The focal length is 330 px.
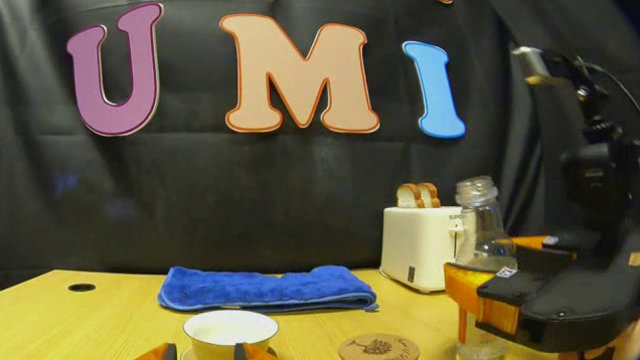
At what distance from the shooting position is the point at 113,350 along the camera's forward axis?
0.782 feet

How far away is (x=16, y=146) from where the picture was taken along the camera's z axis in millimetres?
472

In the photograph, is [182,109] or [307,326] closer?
[307,326]

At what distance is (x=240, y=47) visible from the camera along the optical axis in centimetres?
62.9

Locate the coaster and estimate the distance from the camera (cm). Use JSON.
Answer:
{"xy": [378, 351], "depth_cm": 29.6}

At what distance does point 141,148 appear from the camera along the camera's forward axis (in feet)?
1.875

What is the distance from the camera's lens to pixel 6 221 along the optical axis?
44.6 cm

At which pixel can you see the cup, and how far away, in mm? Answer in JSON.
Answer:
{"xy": [229, 337], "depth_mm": 241}

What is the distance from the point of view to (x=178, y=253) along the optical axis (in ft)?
1.942

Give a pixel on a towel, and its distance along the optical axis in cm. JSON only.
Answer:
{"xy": [267, 288], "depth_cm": 42.9}

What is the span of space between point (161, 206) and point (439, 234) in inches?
20.60

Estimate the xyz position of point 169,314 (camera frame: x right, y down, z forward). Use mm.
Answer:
(-194, 210, 366)

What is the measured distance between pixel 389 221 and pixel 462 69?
547mm

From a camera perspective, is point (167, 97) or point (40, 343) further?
point (167, 97)

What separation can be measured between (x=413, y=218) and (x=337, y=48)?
44.7 cm

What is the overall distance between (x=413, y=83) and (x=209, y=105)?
19.31 inches

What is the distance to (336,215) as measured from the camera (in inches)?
26.97

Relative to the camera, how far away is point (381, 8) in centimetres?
75.4

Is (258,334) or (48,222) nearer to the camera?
(258,334)

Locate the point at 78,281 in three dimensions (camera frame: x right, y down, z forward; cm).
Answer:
(-45.3, 22.3, 46.2)
